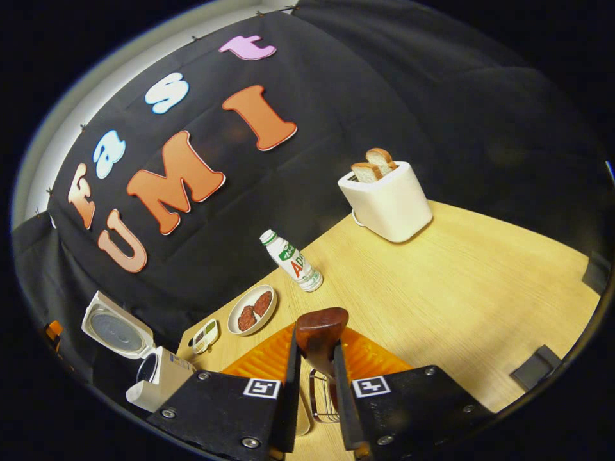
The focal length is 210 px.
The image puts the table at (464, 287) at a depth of 9.2in.
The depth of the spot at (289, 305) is 19.6in.
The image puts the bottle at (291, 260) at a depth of 17.7in.
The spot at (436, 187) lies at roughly 32.4in from the camera.
